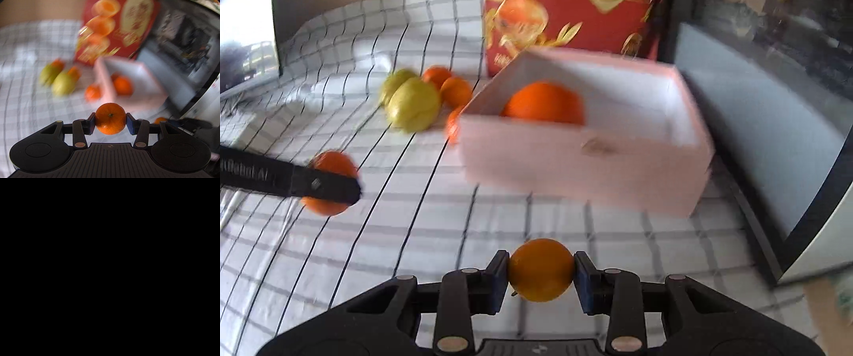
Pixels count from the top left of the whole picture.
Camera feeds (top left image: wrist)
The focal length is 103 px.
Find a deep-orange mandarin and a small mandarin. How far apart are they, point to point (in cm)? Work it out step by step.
Deep-orange mandarin: at (110, 118), depth ≈ 12.5 cm
Small mandarin: at (93, 93), depth ≈ 26.7 cm
Offset across the image ≈ 5.3 cm
Depth offset = 26.7 - 12.5 = 14.2 cm
Total distance = sqrt(offset across the image^2 + depth offset^2) = sqrt(5.3^2 + 14.2^2) = 15.2 cm
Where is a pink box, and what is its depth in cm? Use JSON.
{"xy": [104, 82], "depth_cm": 28.4}
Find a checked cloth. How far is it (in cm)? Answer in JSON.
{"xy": [27, 96], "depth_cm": 22.3}
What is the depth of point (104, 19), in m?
0.273
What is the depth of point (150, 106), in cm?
29.9
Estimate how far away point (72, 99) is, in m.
0.271
